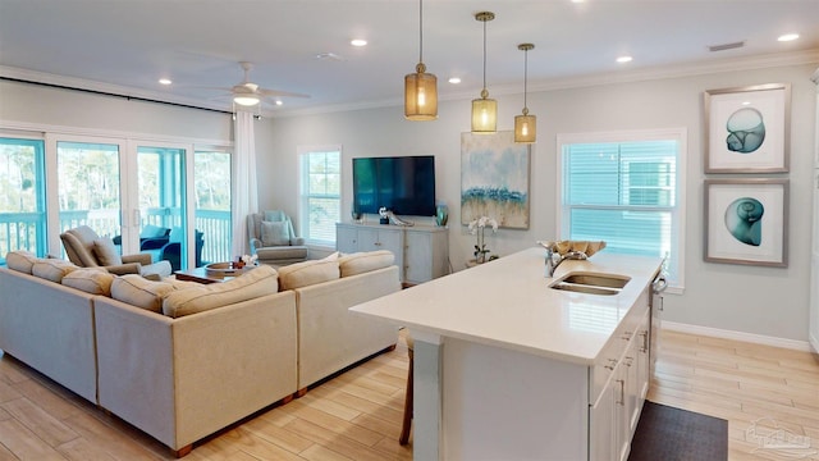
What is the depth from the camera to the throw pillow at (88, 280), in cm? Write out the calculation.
Opposite edges: (62, 278), (110, 291)
Actual span across the line of sight ≈ 32.1 cm
Apparent span = √((110 - 62)² + (291 - 278)²) = 50 px
Focal length ≈ 480 px
Depth = focal length × actual span / apparent span = 480 × 32.1 / 50 = 308.2 cm
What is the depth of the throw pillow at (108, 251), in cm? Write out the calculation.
Opposite edges: (100, 237), (114, 266)
Actual span across the line of sight ≈ 33.8 cm
Apparent span = √((114 - 100)² + (266 - 237)²) = 32 px
Depth = focal length × actual span / apparent span = 480 × 33.8 / 32 = 507.0 cm
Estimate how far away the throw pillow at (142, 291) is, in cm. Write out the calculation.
Opposite edges: (112, 283), (164, 298)
Actual span across the line of sight ≈ 31.4 cm
Apparent span = √((164 - 112)² + (298 - 283)²) = 54 px
Depth = focal length × actual span / apparent span = 480 × 31.4 / 54 = 279.1 cm
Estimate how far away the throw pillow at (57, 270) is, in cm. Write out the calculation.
Opposite edges: (36, 260), (74, 270)
Actual span across the line of sight ≈ 27.9 cm
Apparent span = √((74 - 36)² + (270 - 260)²) = 39 px
Depth = focal length × actual span / apparent span = 480 × 27.9 / 39 = 343.4 cm
